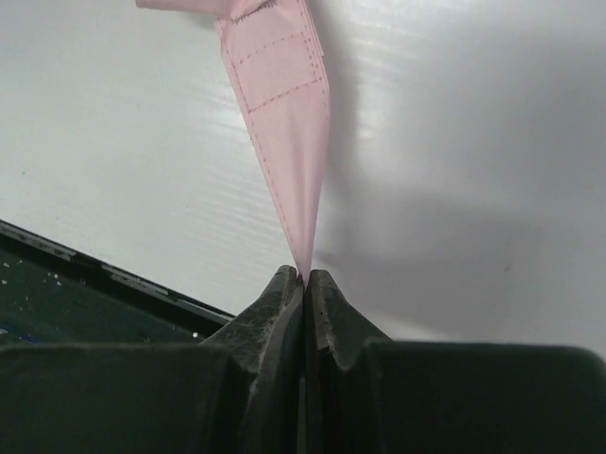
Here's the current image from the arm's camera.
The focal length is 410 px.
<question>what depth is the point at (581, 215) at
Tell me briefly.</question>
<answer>About 12.5 cm.</answer>
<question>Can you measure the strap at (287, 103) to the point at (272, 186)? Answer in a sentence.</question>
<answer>I'd say 2.7 cm.</answer>
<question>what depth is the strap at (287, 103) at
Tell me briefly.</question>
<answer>Roughly 12.5 cm from the viewpoint.</answer>
